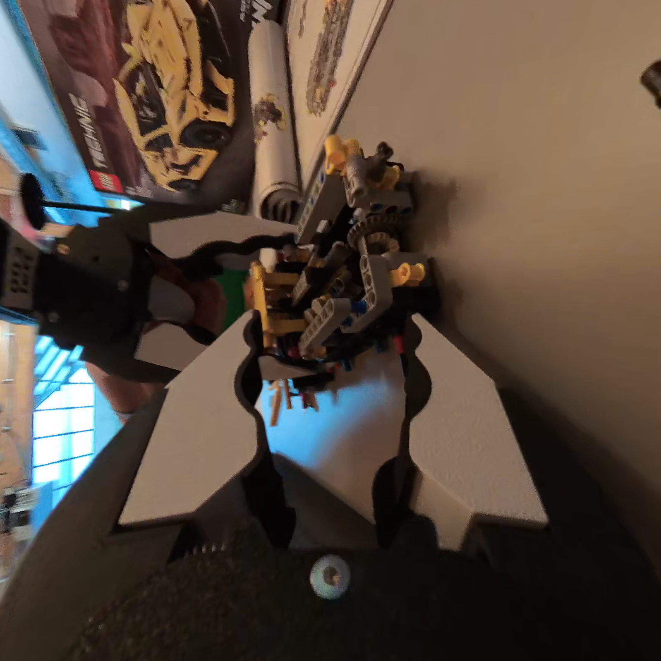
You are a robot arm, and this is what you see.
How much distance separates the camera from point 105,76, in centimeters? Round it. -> 44 centimetres
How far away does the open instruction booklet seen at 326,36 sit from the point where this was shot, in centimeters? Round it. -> 26 centimetres
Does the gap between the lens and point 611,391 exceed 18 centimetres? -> no
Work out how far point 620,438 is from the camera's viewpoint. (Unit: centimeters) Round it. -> 8 centimetres
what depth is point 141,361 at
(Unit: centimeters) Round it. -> 19 centimetres
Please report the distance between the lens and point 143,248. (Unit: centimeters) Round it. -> 21 centimetres
